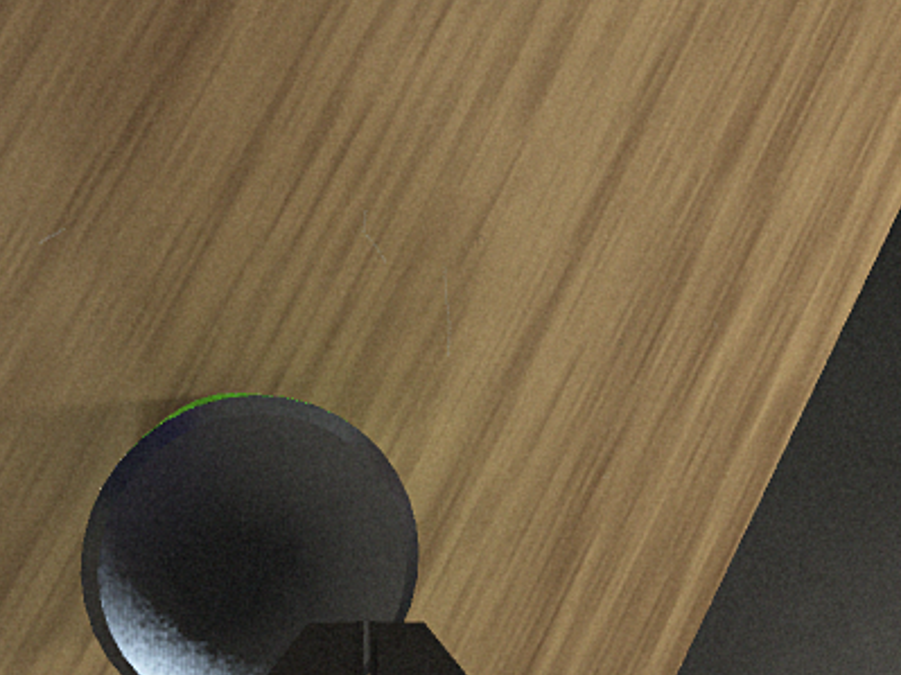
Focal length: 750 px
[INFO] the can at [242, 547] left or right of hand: left
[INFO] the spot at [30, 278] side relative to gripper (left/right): left
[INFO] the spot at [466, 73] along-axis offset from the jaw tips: 21.1 cm
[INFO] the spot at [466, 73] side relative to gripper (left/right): right
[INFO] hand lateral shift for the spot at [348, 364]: left by 0.6 cm
